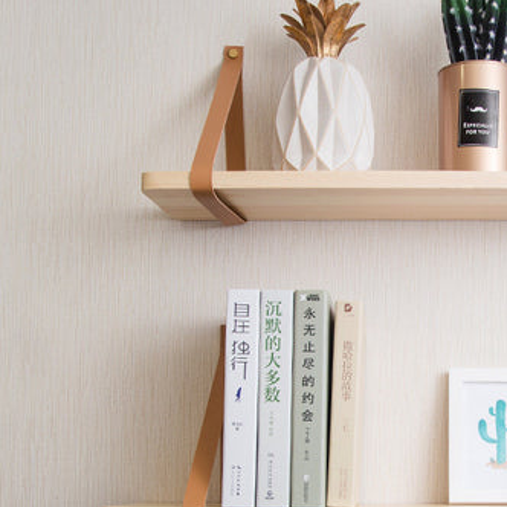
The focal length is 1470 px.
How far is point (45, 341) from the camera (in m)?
1.52
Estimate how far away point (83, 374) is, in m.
1.52
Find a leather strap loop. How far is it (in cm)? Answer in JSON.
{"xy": [205, 449], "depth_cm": 145.1}
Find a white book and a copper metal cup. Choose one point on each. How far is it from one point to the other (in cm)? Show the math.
White book: at (275, 400), depth ≈ 139.6 cm
Copper metal cup: at (478, 115), depth ≈ 143.7 cm
Offset in the image plane ≈ 33.8 cm
Depth offset = 143.7 - 139.6 = 4.1 cm
Straight-line distance = √(offset in the image plane² + depth offset²) = √(33.8² + 4.1²) = 34.0 cm
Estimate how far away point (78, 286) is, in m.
1.53
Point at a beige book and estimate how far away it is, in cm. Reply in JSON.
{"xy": [345, 406], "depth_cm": 141.4}
